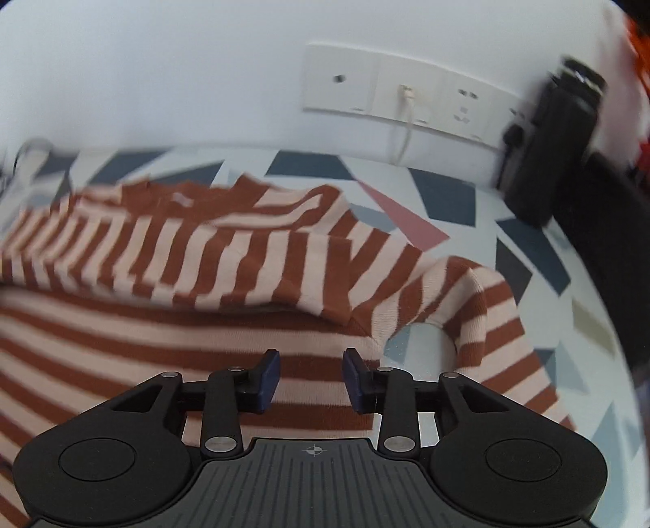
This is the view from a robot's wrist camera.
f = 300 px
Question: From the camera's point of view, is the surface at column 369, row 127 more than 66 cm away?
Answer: no

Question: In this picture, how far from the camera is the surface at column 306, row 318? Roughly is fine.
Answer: I'd estimate 21 cm.

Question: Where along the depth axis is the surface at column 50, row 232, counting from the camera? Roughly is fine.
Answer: Roughly 24 cm from the viewpoint.

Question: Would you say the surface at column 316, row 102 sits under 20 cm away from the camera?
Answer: no

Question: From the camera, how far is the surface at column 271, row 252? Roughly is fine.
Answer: 24 cm from the camera.

